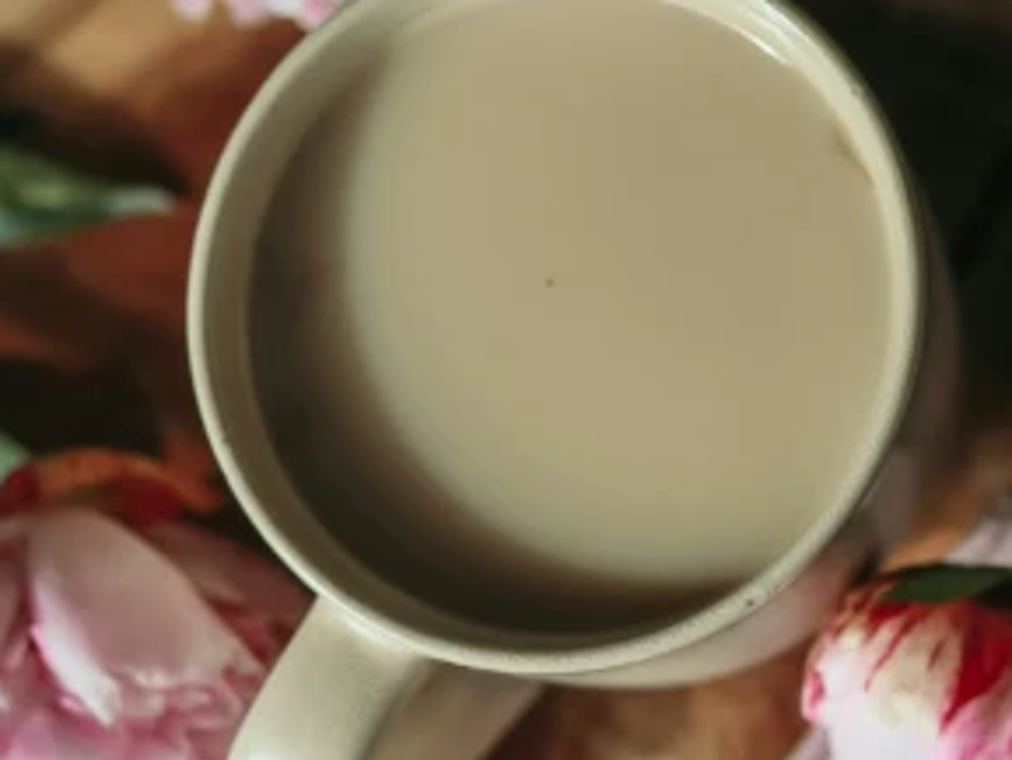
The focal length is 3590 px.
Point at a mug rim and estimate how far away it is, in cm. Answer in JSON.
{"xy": [439, 618], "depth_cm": 43.4}
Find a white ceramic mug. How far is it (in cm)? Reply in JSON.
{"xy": [432, 660], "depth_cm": 43.1}
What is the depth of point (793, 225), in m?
0.45
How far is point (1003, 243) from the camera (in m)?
0.50
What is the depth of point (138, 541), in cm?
46.7
